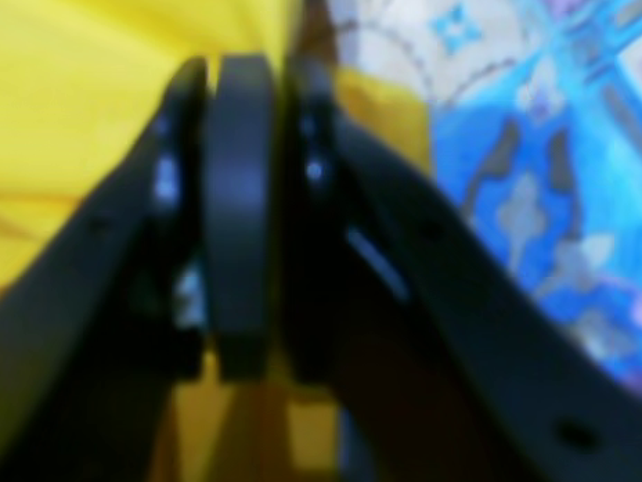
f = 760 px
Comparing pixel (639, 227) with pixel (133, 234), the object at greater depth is pixel (639, 227).
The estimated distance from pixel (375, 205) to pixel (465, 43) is 4.2 in.
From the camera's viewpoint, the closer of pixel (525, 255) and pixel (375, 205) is pixel (375, 205).
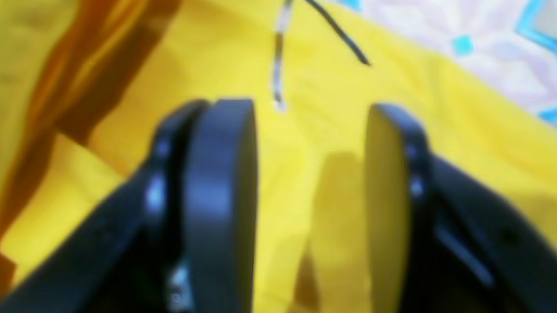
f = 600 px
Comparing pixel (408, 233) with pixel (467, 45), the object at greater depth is pixel (467, 45).
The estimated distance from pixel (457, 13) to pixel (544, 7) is 1.3 in.
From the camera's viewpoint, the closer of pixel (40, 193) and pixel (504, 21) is pixel (40, 193).
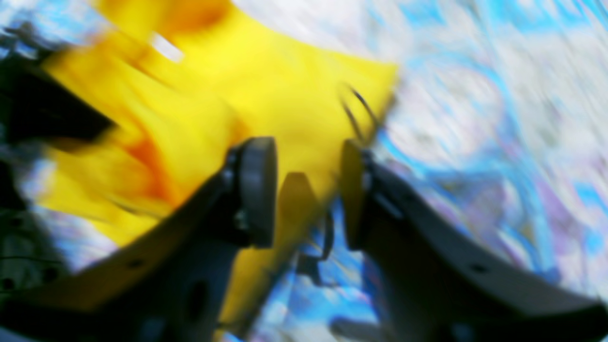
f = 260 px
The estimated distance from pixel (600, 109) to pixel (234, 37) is 10.3 in.
